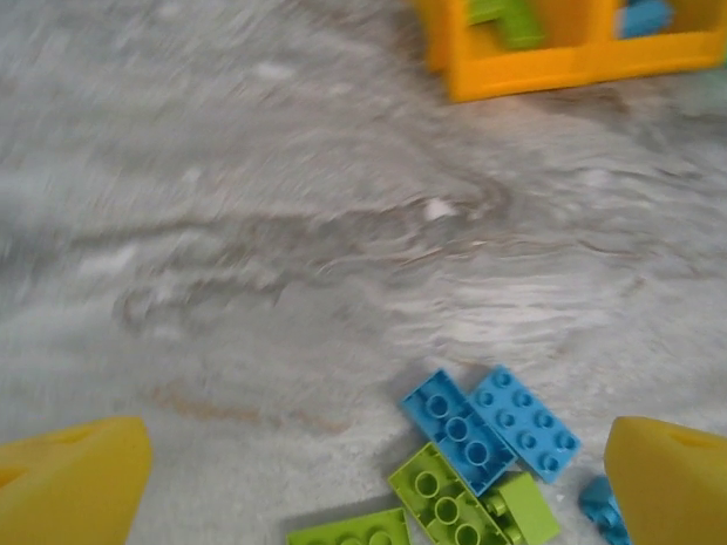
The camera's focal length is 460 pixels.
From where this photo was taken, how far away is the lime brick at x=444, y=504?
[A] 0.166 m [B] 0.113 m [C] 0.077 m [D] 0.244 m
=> [D]
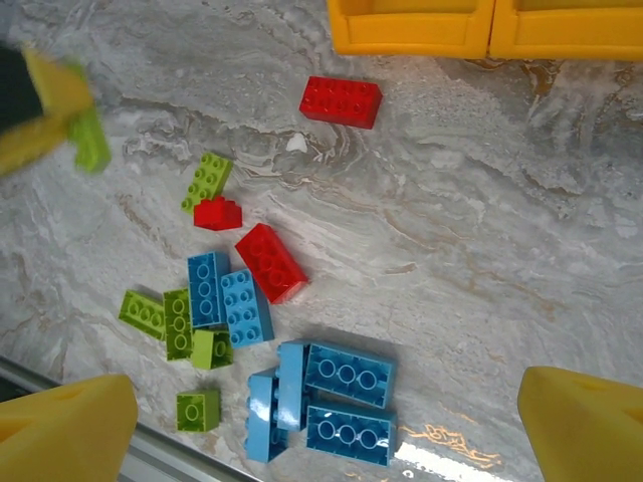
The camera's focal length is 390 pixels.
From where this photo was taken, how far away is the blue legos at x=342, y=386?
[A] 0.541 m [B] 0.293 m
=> [B]
